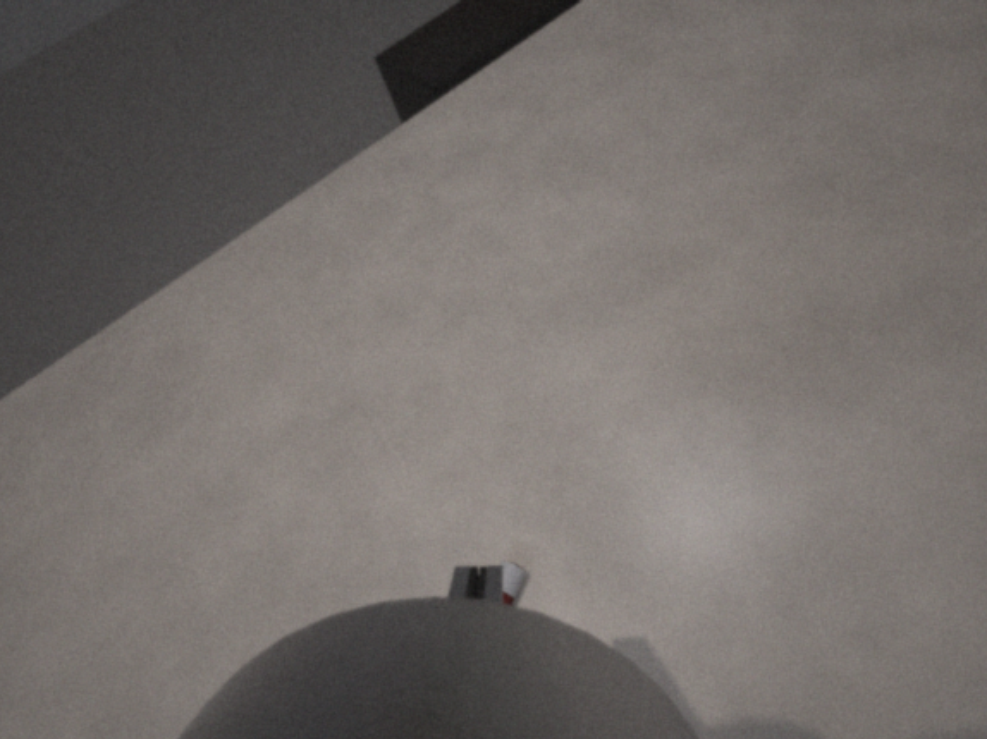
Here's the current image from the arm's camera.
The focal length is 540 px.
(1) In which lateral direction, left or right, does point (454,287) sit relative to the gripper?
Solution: Left.
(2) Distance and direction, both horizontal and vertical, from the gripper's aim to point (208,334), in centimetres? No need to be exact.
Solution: 23 cm to the left, 6 cm up.
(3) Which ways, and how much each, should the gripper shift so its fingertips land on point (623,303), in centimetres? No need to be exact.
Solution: 8 cm to the right, 9 cm up, 22 cm forward.
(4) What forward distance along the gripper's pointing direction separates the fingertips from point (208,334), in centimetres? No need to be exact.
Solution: 30 cm.
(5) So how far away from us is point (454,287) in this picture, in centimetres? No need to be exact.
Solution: 40 cm.
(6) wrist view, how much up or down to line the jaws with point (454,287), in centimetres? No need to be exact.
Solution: 10 cm up.
